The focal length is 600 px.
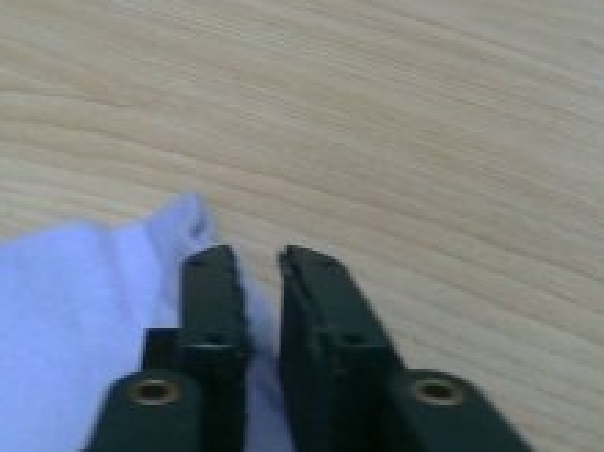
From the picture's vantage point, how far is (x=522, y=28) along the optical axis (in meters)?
0.231

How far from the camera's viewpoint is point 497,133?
19.8 centimetres

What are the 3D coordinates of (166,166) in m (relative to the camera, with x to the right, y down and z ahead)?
(-0.042, -0.018, 0.181)

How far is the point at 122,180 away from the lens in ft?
0.581

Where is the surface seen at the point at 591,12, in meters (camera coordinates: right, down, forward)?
(0.102, -0.077, 0.238)

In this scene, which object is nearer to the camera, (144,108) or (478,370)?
(478,370)

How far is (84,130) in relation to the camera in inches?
7.40

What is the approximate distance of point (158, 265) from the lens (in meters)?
0.159

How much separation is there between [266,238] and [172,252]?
2.7 centimetres

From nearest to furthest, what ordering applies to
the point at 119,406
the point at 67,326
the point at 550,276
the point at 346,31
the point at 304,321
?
the point at 119,406
the point at 304,321
the point at 67,326
the point at 550,276
the point at 346,31

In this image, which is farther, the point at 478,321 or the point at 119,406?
the point at 478,321

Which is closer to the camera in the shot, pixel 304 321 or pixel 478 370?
pixel 304 321

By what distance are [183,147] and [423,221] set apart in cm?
7.5

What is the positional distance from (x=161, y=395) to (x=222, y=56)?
16.5cm

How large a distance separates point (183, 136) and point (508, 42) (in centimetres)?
11.9

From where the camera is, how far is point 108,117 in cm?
19.3

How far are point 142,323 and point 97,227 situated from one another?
0.116 ft

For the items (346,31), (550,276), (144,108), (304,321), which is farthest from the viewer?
(346,31)

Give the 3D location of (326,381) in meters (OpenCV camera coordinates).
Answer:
(0.003, 0.020, 0.079)

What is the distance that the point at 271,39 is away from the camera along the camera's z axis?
220 mm

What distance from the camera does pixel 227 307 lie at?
0.286ft

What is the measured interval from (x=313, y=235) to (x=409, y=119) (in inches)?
2.20

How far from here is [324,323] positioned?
84 millimetres
